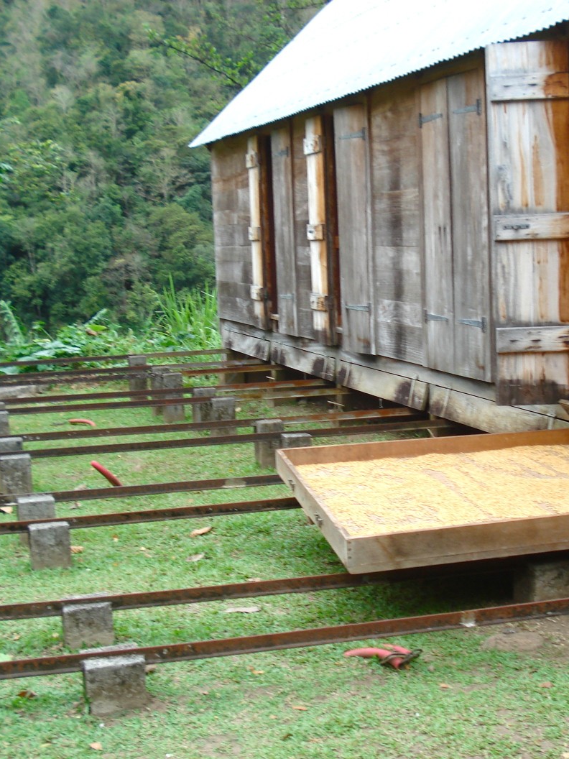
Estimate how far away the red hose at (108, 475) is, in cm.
720.9
